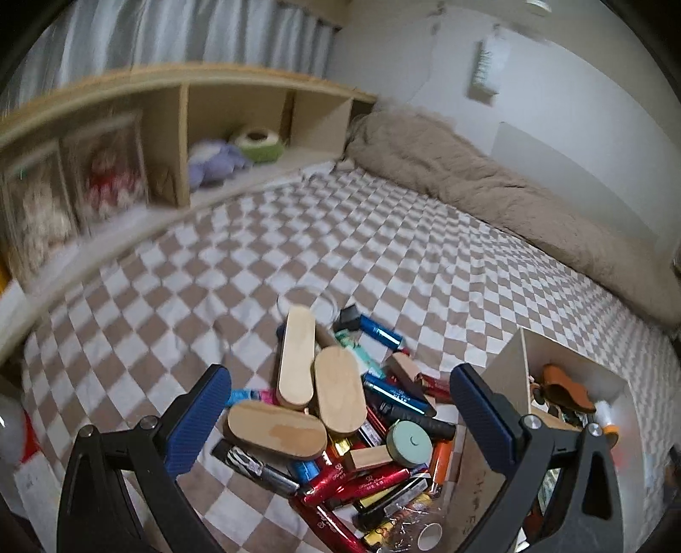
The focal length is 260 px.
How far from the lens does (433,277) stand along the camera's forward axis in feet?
1.592

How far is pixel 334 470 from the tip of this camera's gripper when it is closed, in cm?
12.9

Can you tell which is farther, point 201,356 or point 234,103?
point 234,103

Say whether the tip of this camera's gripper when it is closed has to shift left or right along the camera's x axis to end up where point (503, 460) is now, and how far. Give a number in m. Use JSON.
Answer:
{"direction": "right", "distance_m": 0.052}

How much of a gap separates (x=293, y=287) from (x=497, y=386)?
297 mm

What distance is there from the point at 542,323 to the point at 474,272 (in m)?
0.199

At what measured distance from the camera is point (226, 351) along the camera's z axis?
262 mm

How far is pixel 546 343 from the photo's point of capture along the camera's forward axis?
23.6 cm

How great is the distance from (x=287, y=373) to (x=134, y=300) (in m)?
0.233

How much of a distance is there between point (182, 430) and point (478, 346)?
412 mm

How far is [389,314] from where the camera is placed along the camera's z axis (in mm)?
391

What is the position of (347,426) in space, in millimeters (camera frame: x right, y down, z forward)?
(9, 119, 210)

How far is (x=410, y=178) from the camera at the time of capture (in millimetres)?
830

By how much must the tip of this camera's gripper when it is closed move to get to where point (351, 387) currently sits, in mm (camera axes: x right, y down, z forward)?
(13, 56, 107)

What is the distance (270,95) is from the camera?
0.718m

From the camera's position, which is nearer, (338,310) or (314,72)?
(338,310)

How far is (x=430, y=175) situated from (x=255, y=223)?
25.73 inches

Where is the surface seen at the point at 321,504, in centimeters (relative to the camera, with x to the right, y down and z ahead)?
(-1.3, 17.6, 16.4)

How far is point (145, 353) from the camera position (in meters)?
0.228

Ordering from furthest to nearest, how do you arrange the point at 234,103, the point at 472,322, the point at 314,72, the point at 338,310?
the point at 314,72 > the point at 234,103 > the point at 472,322 > the point at 338,310

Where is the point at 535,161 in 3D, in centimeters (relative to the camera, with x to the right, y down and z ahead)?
(89.2, -59.0, 82.0)

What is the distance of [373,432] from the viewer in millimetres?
232

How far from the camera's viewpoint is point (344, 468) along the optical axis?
7.43 inches

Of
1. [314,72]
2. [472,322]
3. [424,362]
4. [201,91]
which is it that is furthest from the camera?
[314,72]

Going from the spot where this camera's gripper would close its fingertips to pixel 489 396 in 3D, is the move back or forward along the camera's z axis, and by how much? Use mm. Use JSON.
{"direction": "back", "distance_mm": 53}

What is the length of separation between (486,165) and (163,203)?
1.044 metres

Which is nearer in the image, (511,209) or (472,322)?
(472,322)
